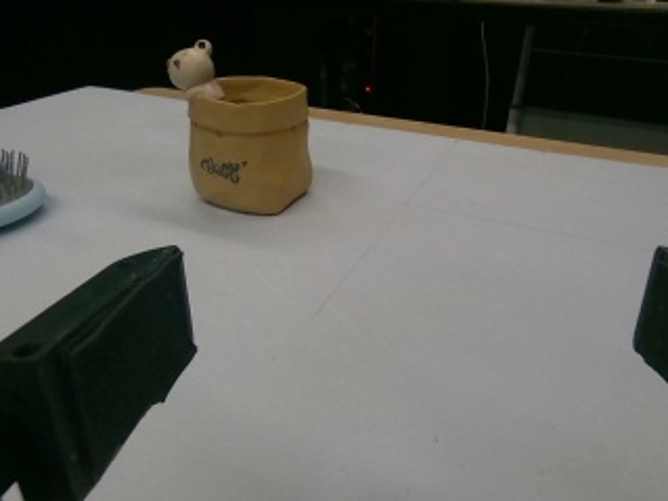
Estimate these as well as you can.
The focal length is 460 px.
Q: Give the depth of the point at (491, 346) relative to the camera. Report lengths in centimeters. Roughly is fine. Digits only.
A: 20
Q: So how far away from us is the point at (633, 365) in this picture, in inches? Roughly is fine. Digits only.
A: 7
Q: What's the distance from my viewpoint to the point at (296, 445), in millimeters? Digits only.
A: 168
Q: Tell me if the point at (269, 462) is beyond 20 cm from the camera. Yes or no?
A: No.
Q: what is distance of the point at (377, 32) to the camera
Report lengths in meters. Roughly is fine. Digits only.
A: 1.92
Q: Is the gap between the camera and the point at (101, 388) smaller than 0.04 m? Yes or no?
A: No.
